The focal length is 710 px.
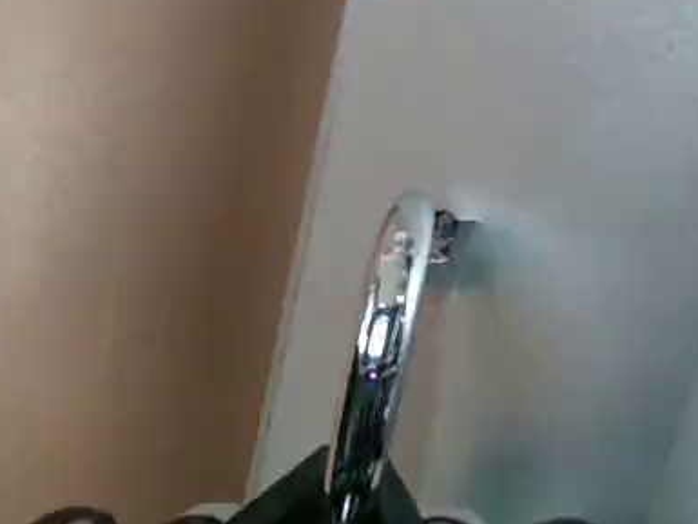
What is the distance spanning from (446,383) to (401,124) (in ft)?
0.236

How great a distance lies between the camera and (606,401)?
12.7 cm

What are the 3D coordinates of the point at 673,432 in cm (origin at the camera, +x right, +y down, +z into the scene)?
(5.4, 2.8, 11.4)

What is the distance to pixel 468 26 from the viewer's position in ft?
0.559

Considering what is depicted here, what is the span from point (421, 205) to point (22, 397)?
0.340m

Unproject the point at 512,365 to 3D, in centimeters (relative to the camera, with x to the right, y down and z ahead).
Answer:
(3.5, 2.2, 15.1)

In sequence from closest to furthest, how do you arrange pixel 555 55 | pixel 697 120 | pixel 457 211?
pixel 697 120
pixel 555 55
pixel 457 211

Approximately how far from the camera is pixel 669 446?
0.115 meters

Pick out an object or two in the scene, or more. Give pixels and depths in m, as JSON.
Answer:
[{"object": "lid handle", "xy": [385, 330], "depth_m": 0.121}]

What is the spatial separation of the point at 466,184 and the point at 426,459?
0.223 feet

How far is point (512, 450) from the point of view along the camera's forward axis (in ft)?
0.482

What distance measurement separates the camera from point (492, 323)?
0.518 feet

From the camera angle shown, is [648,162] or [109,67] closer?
[648,162]

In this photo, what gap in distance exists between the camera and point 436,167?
0.177 metres

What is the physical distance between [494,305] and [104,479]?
325mm

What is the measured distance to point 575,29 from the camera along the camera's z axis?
140 millimetres

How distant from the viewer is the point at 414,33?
0.629ft

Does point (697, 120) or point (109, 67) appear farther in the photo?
point (109, 67)
